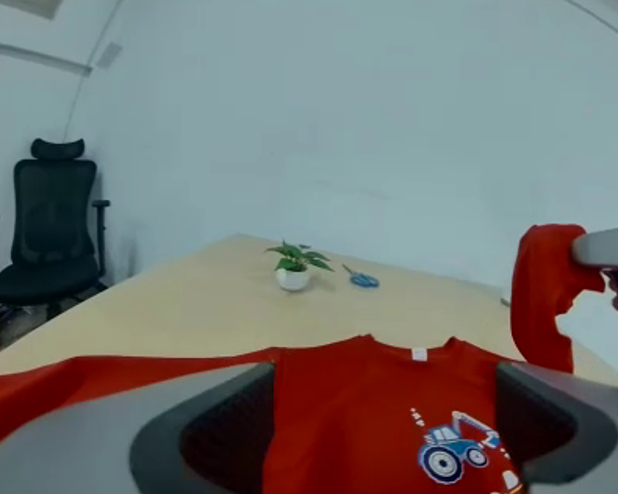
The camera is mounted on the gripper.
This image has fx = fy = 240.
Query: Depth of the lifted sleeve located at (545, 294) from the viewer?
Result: ~11.0 centimetres
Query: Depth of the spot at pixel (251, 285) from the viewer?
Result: ~46.0 centimetres
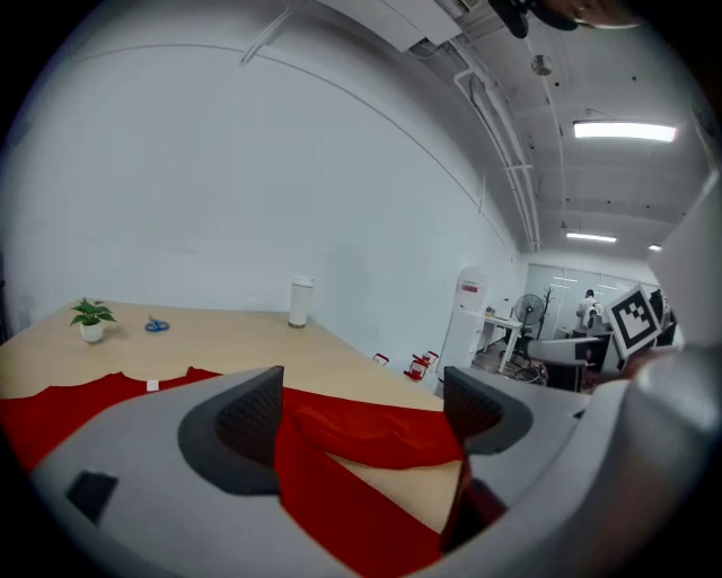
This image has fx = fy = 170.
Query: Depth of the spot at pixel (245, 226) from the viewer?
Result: ~62.5 centimetres
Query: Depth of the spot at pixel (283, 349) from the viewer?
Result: ~43.0 centimetres
